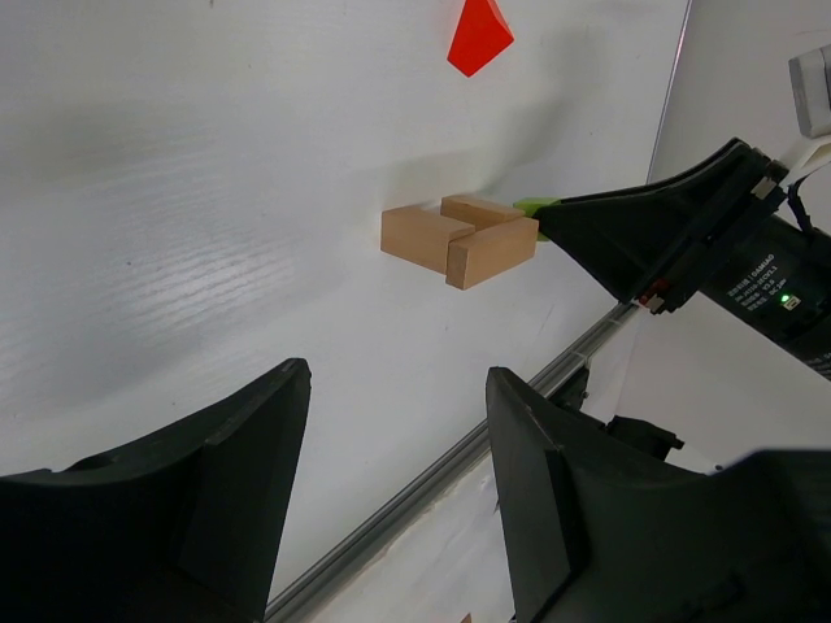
If horizontal pixel positions are counted from the image's left edge, is the long tan wooden block at column 486, row 253's value smaller or larger than the gripper's?
(A) larger
(B) smaller
(A) larger
Taking the long tan wooden block at column 486, row 253 as zero, is the gripper's sideways error toward the camera's left or right?
(A) left
(B) right
(A) left
